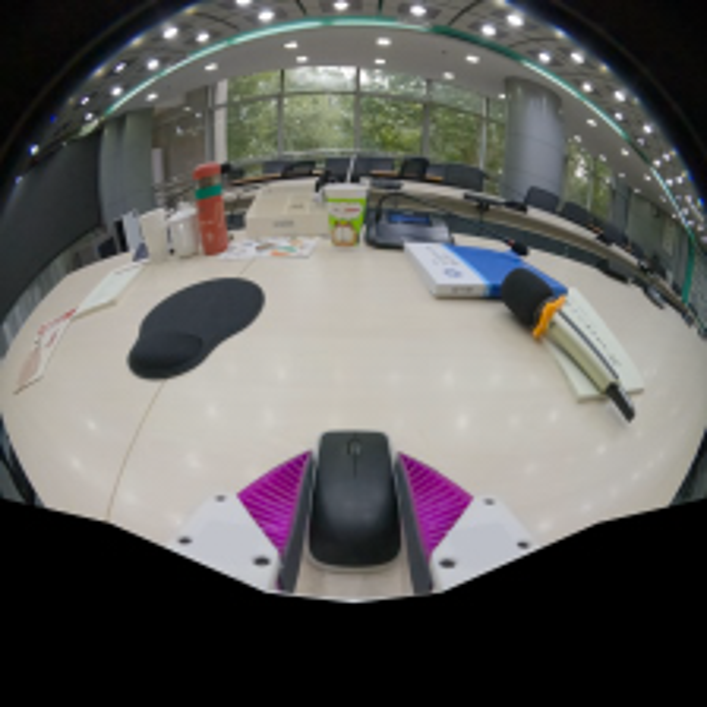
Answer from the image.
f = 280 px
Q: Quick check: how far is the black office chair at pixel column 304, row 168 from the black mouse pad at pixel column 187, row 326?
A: 274.4 cm
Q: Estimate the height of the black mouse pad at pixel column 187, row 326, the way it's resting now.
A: 1.7 cm
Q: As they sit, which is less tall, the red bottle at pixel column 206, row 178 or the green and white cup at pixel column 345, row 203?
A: the green and white cup
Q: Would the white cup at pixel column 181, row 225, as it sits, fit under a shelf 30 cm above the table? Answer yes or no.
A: yes
